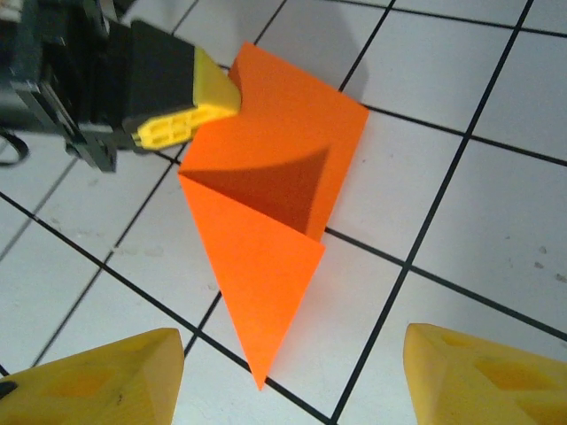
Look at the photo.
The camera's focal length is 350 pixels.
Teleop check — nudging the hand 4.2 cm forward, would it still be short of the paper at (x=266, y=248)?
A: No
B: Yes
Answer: B
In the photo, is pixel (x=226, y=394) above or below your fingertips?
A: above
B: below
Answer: B
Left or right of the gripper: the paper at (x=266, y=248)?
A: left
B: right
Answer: A
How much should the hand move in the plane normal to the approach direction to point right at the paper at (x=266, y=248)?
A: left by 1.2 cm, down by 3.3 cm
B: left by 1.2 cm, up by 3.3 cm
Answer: A
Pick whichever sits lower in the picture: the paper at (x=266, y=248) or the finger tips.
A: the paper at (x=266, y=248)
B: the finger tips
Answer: B
